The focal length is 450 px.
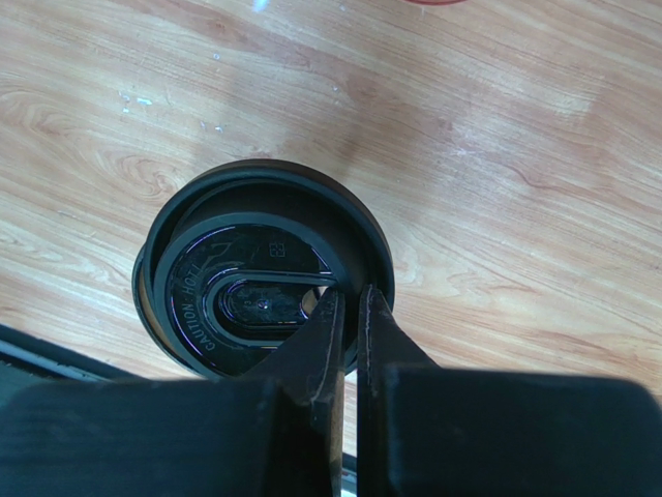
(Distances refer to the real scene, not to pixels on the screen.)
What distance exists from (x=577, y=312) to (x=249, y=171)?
0.769 ft

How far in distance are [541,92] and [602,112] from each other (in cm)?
3.4

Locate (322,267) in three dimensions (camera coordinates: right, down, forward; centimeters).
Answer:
(-0.3, 0.6, 13.9)

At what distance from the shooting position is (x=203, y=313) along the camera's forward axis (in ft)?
0.498

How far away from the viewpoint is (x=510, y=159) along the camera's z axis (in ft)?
0.805

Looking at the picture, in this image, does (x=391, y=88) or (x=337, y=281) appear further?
(x=391, y=88)

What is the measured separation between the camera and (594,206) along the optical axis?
24.7cm

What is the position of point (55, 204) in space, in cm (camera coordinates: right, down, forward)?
(-18.7, -3.0, 30.9)

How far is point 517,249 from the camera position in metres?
0.265

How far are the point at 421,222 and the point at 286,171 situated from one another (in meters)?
0.146

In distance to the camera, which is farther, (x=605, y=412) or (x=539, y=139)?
(x=539, y=139)

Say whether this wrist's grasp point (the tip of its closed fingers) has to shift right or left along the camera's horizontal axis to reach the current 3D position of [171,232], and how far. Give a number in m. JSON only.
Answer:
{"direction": "left", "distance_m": 0.059}

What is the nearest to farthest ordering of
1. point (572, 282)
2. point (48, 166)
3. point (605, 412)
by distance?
point (605, 412) → point (572, 282) → point (48, 166)

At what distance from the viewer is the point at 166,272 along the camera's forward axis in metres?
0.145

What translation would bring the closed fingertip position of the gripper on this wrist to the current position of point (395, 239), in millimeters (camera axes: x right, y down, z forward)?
(35, -22, 127)

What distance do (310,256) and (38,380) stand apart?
357 mm

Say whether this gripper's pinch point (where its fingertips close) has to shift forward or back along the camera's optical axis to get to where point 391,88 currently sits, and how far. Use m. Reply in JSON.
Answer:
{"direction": "forward", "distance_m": 0.092}

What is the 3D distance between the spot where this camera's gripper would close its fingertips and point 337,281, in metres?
0.014

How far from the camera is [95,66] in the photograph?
10.47 inches

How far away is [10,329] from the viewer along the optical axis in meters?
0.366

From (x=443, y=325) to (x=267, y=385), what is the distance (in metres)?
0.274

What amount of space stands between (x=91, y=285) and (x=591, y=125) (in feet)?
1.122

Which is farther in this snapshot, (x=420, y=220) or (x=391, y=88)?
(x=420, y=220)

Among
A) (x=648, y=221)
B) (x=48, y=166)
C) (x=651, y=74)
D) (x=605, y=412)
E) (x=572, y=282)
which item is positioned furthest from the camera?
(x=48, y=166)

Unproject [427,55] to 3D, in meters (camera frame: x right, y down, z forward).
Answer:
(0.051, -0.102, 0.232)

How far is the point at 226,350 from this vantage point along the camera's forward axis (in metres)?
0.158

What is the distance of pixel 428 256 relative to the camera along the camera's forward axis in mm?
277
